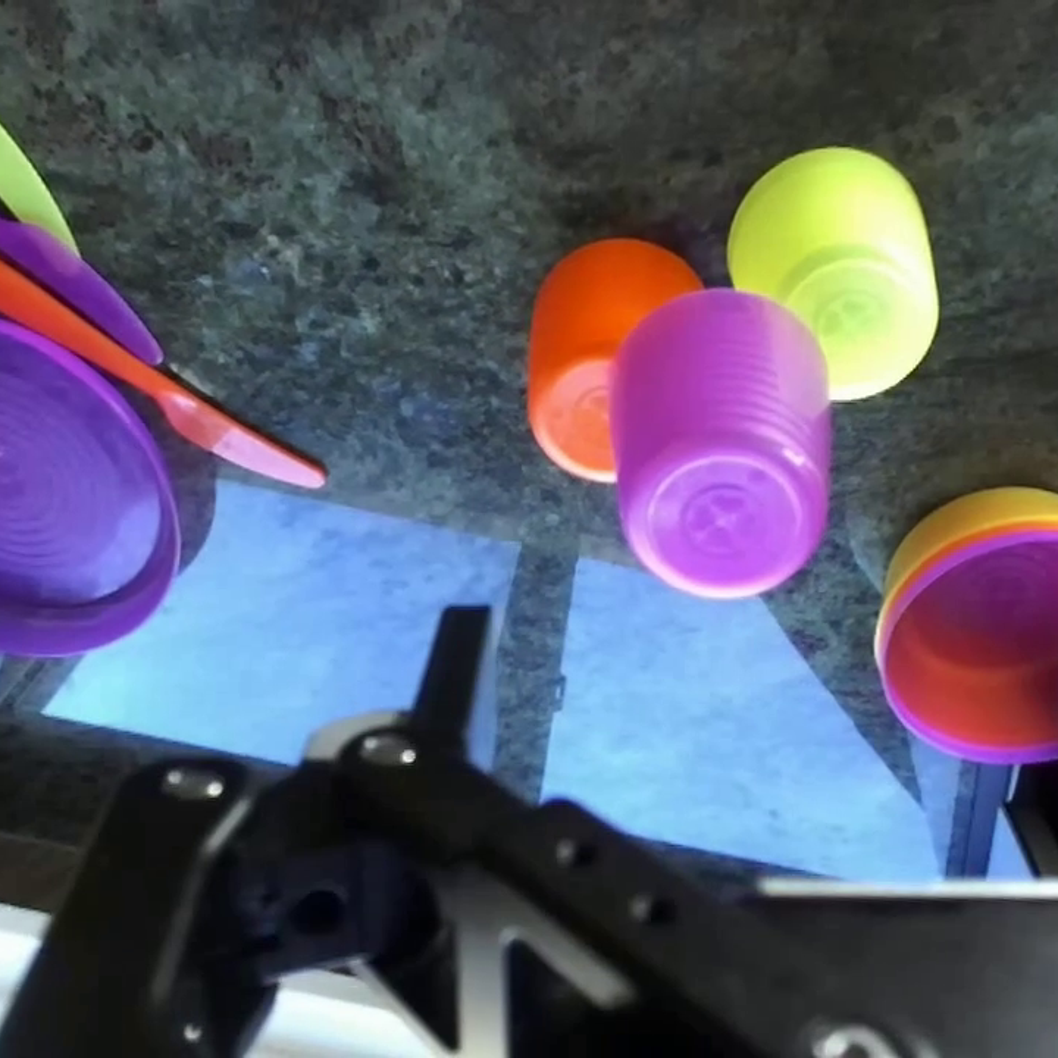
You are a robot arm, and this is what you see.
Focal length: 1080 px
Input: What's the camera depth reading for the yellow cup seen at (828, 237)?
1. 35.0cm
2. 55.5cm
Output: 1.
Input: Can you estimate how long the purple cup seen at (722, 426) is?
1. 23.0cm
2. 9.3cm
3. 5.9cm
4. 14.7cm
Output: 2.
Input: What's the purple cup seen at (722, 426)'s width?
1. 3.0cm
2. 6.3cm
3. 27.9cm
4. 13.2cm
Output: 2.
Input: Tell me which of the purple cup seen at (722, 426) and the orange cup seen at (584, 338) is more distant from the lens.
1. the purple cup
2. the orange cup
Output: 2.
